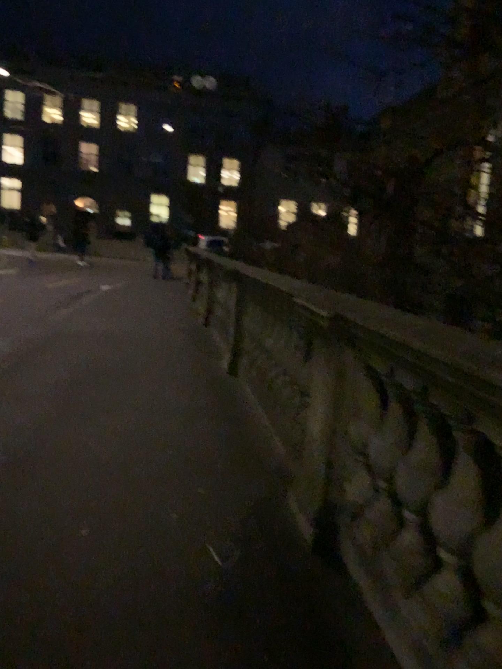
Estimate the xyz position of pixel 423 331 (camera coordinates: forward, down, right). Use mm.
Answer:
(1915, 16, 592)

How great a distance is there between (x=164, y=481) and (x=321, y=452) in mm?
874

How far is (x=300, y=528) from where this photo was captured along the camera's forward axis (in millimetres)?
2643

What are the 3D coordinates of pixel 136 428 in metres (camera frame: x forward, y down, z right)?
(3.88, 0.70, -0.79)

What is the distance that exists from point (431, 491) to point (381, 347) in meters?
0.57

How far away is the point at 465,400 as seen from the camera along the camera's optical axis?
1.58 metres

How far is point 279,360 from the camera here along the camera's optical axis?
429 cm

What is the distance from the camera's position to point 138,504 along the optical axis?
2795 mm

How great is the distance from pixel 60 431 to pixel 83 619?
1994 mm

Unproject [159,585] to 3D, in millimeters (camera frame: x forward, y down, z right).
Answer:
(2158, 994, -348)

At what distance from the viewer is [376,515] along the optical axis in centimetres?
226

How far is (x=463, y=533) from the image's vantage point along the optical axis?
1.64 m

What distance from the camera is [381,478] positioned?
226 centimetres

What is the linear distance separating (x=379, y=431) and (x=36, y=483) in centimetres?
183

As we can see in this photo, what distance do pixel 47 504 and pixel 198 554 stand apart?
86 centimetres

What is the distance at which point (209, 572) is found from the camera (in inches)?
88.7

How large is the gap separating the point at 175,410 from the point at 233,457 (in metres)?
1.01

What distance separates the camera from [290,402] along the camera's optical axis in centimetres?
384
